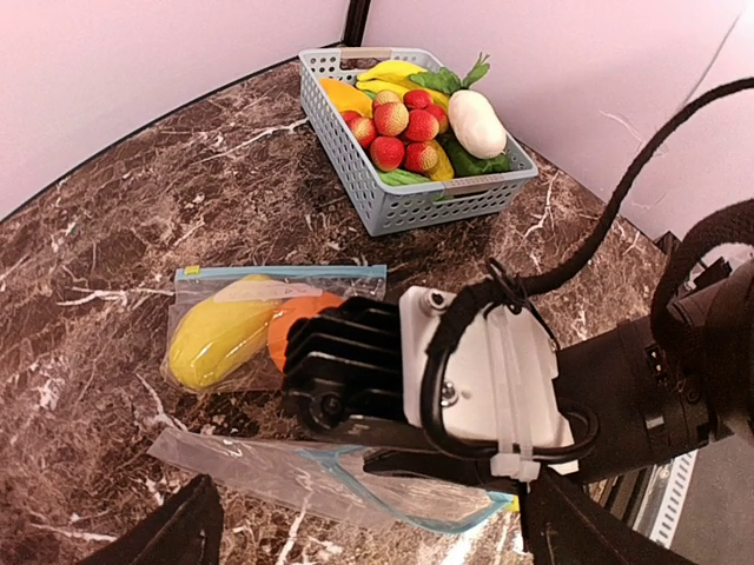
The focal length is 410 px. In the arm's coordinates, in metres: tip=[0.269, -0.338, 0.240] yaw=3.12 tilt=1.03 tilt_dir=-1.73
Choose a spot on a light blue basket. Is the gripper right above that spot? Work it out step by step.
Light blue basket: at (389, 208)
Going straight down, the gripper lands at: (313, 515)
Gap right in the picture ~ 0.055 m
Gap up in the picture ~ 0.273 m
Picture right, in the arm's axes = (cos(yaw), sin(yaw)) = (cos(3.12), sin(3.12)) = (-1.000, 0.022)
Picture up, in the arm's axes = (-sin(yaw), cos(yaw)) = (-0.022, -1.000)
Move = gap right * picture right + gap up * picture up = 0.055 * (-1.000, 0.022) + 0.273 * (-0.022, -1.000) = (-0.061, -0.272) m
Goal = tip + move = (0.269, -0.338) + (-0.061, -0.272) = (0.208, -0.610) m
Length of the move = sqrt((-0.061)**2 + (-0.272)**2) = 0.279 m
Lined up (within 0.02 m)? 0.279 >= 0.02, so no
